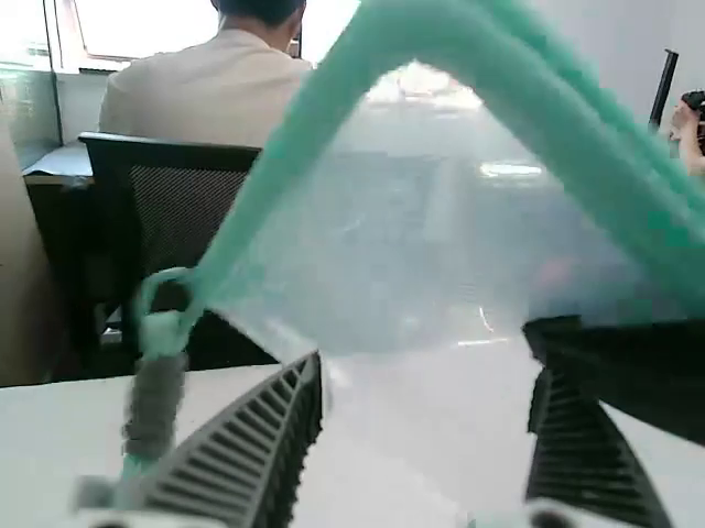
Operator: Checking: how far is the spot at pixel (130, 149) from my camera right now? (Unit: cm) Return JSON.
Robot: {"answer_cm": 63.5}
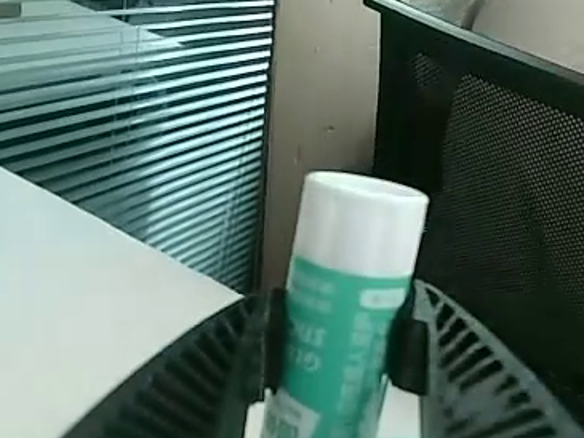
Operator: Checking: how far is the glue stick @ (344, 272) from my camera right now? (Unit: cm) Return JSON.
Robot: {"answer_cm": 12.8}
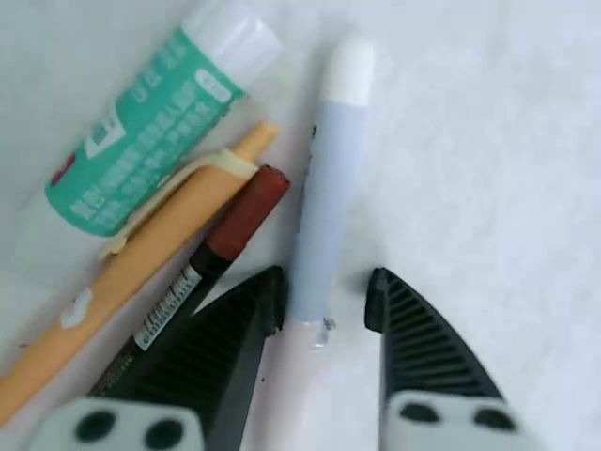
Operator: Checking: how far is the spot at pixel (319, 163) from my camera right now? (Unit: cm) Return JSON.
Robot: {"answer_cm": 11.2}
